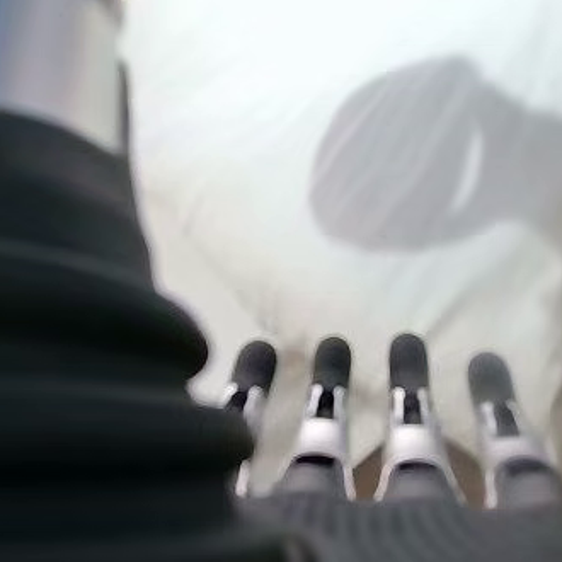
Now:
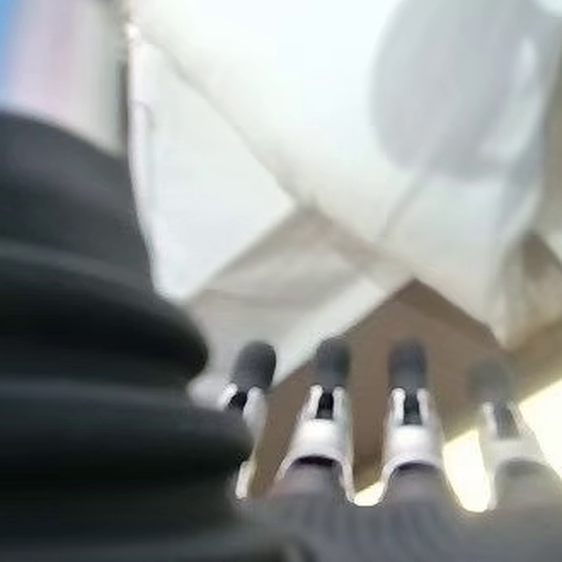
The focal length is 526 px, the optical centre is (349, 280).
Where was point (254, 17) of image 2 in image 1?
[244, 154]
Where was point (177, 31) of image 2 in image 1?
[163, 166]
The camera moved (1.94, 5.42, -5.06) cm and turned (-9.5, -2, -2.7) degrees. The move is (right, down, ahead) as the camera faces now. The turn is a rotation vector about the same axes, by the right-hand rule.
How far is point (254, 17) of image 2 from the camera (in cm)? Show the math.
In image 1: (244, 154)
Lens distortion: too large to triangulate
Estimated depth ≈ 55.0 cm
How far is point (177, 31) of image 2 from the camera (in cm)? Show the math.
In image 1: (163, 166)
Lens distortion: too large to triangulate
Estimated depth ≈ 63.6 cm
